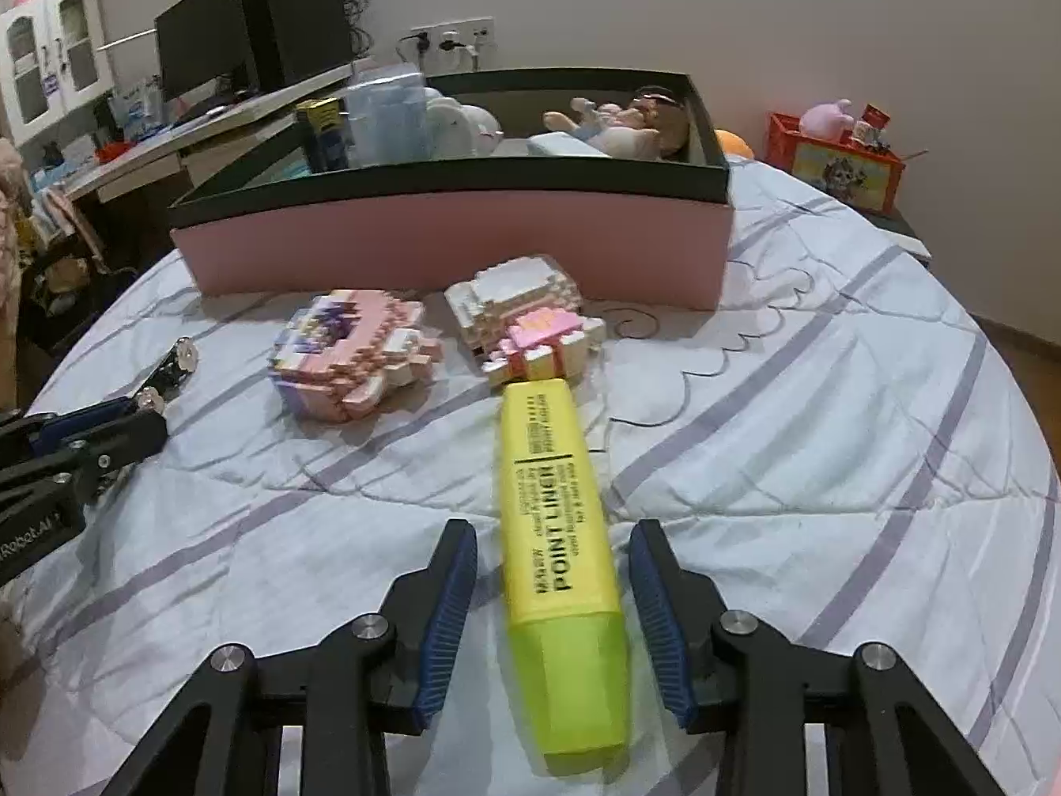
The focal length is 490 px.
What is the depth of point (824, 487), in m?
0.124
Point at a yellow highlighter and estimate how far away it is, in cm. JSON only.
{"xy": [559, 623], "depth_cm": 9.5}
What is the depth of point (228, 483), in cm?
13.7
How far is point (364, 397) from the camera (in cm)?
14.3
